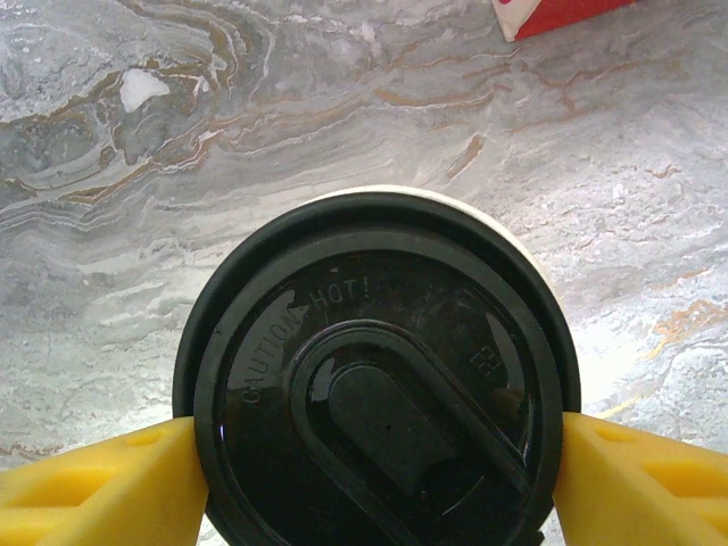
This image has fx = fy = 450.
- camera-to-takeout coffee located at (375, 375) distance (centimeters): 8.7
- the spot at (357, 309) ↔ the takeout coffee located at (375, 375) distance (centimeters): 1.3
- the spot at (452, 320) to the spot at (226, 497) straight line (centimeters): 5.7
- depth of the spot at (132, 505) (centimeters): 6.5
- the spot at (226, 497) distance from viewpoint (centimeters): 8.9
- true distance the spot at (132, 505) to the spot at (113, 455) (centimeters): 1.3
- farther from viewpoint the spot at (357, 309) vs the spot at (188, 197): spot at (188, 197)
